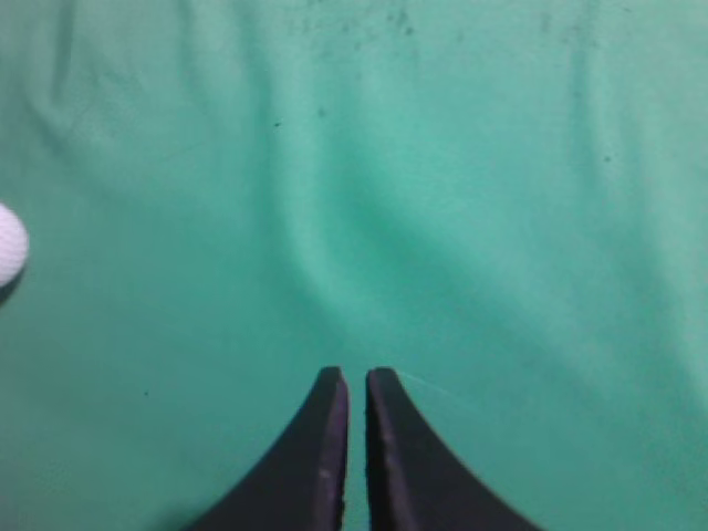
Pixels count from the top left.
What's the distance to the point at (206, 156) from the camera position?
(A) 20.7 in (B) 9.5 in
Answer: (B)
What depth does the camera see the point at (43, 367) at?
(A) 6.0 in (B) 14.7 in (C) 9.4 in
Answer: (C)
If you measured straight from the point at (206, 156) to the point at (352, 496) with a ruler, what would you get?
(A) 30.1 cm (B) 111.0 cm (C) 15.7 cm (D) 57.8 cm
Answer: (C)
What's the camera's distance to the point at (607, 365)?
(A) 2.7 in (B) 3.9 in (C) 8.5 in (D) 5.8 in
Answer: (C)
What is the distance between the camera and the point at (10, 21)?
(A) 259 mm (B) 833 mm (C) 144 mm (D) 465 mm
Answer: (A)
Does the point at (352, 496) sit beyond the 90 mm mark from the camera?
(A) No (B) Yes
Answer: (B)
